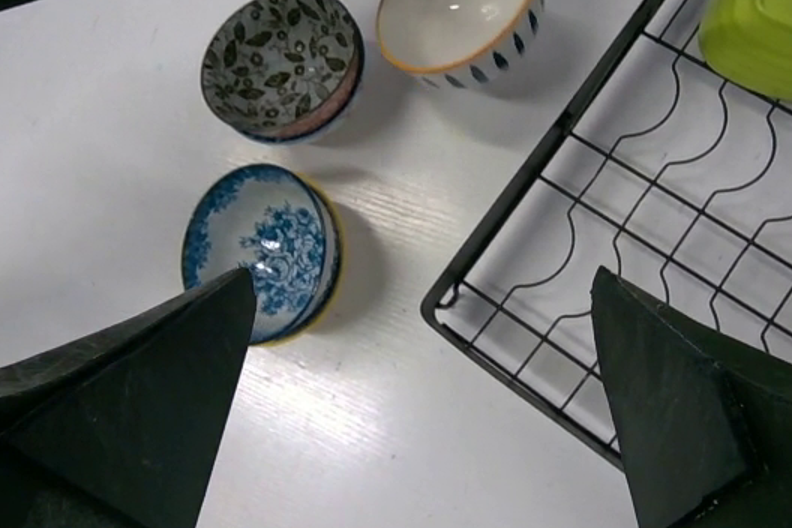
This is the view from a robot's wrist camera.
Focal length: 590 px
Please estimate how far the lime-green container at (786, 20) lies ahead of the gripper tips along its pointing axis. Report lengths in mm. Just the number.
233
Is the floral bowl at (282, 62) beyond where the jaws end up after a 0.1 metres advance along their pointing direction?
yes
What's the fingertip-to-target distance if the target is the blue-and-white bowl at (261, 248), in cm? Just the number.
31.3
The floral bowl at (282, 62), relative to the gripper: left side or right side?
left
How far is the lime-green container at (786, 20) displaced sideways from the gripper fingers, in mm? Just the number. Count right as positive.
+212
